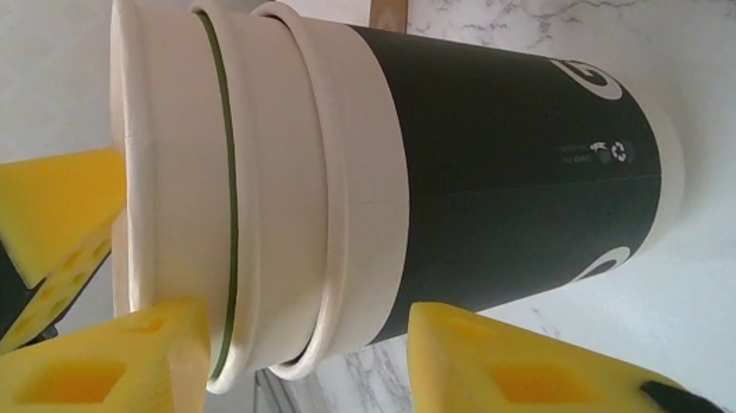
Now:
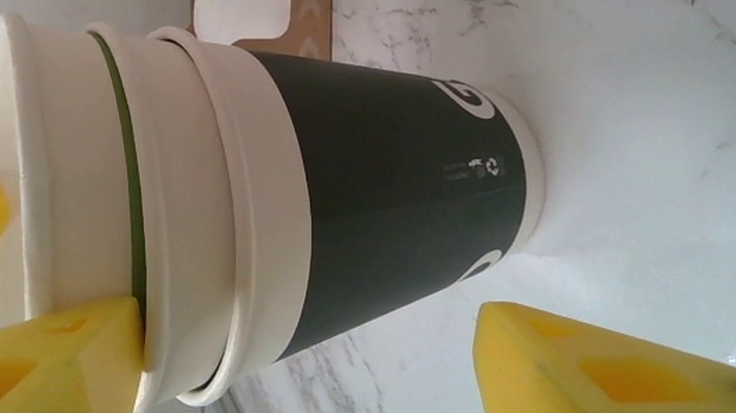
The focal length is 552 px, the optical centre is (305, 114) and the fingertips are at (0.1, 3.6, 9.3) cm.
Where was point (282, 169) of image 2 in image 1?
[379, 139]
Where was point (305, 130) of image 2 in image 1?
[405, 102]
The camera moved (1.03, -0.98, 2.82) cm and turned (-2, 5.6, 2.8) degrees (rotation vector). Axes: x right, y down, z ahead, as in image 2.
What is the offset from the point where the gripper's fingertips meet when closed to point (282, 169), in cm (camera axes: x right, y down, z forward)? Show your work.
In image 1: (379, 139)
Lens distortion: small
Corrected for the turn = (379, 139) rotated by (2, -5.6, -2.8) degrees = (325, 117)
Shift in y = 117 - 169 = -52 px
Pixels from centre = 117 - 114 = 3 px
Depth = (focal length * move down - pixels from centre * move ahead) / shift = (552 * (-0.98) - 3 * 2.82) / (-52) = (-540.96 - 8.46) / (-52) = -549.42 / (-52) = 10.6 cm
Right of the camera = (x - centre x) * depth / focal length = (282 - 305) * 10.6 / 552 = -0.4 cm
Down from the camera = (y - centre y) * depth / focal length = (169 - 114) * 10.6 / 552 = 1.1 cm
Offset = (right, down, depth) - fingertips = (-0.4, 1.1, 10.6) - (0.1, 3.6, 9.3) = (-0.5, -2.5, 1.3) cm
Would closing now pinch that exact spot? no
